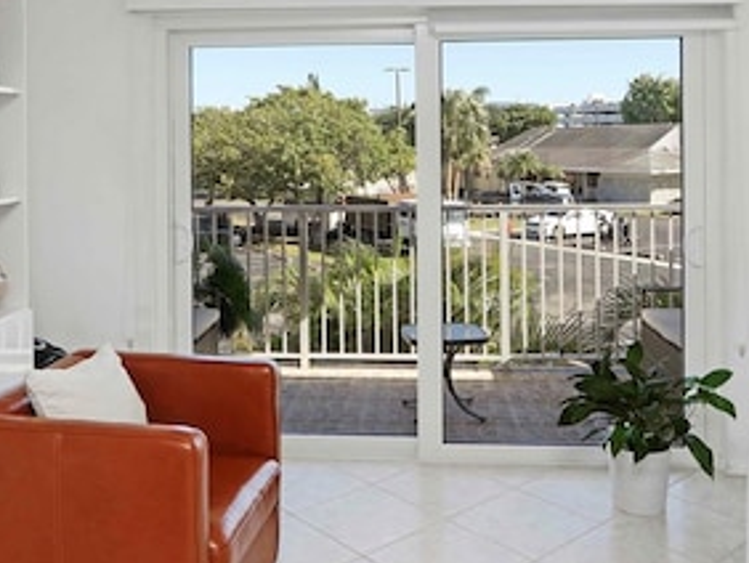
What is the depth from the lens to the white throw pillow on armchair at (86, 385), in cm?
233.2
